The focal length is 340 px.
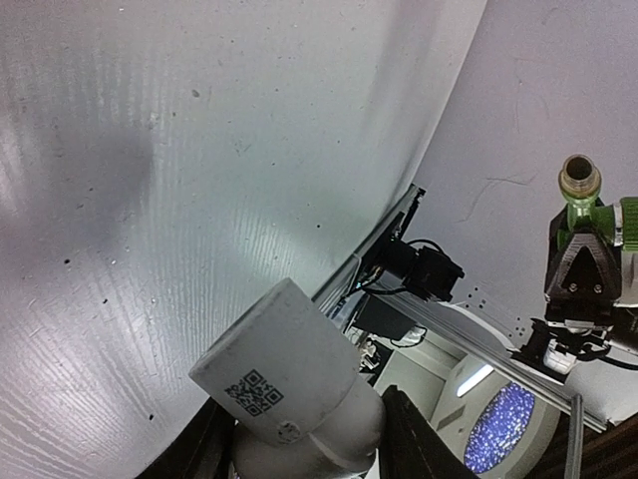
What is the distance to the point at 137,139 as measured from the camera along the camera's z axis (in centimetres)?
8.6

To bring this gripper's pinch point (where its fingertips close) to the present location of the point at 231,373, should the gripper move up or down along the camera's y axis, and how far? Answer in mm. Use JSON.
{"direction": "up", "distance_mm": 22}

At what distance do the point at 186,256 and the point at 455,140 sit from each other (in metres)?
0.62

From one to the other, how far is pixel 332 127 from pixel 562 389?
1.00 meters

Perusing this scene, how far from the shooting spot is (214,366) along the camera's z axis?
0.07 metres

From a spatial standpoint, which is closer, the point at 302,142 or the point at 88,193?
the point at 88,193

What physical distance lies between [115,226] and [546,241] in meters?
0.76

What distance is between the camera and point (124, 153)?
0.277ft

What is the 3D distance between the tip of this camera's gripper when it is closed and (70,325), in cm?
8.5

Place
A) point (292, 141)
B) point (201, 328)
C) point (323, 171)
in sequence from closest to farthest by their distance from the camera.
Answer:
1. point (292, 141)
2. point (201, 328)
3. point (323, 171)

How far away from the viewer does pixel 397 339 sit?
5.611 ft

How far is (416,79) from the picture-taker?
303mm

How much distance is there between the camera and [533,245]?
0.62 metres

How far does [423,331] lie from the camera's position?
6.785ft

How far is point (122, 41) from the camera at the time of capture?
0.06 metres

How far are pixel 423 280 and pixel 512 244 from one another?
0.914 ft

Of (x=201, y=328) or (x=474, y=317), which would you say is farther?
(x=474, y=317)

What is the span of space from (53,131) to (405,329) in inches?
68.59

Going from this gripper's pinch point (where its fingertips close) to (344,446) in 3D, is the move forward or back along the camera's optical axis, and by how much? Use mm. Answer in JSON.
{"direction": "back", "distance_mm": 24}

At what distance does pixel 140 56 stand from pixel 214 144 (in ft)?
0.16

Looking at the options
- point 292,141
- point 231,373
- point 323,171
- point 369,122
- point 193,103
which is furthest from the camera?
point 369,122

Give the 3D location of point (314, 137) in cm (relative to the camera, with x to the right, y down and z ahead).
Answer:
(0.2, -5.4, 18.4)

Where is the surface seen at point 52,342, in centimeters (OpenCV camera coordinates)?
(-8.8, 3.7, 8.8)

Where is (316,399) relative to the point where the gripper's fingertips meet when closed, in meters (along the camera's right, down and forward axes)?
(0.001, -0.014, -0.022)

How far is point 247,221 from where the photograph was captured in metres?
0.17

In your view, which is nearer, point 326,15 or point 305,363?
point 305,363

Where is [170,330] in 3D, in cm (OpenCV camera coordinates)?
(-7.1, 4.9, 15.8)
